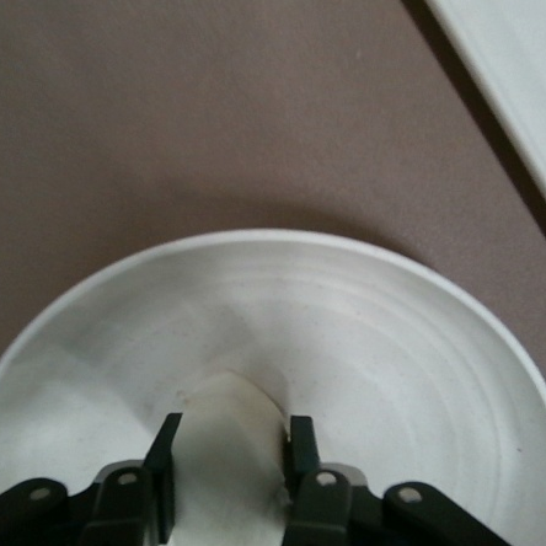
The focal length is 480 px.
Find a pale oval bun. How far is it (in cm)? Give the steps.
Position in the image: (230, 454)
Edges: (175, 469), (283, 473)
Span in pixels = sqrt((283 - 175)**2 + (473 - 469)**2) = 108 px
Actual span ~ 3.0 cm
Distance = focal length * actual span / span in pixels = 480 * 3.0 / 108 = 13.3 cm
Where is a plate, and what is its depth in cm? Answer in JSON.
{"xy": [400, 337], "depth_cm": 16.0}
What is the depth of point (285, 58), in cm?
14.2
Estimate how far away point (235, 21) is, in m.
0.139
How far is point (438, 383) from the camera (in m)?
0.164
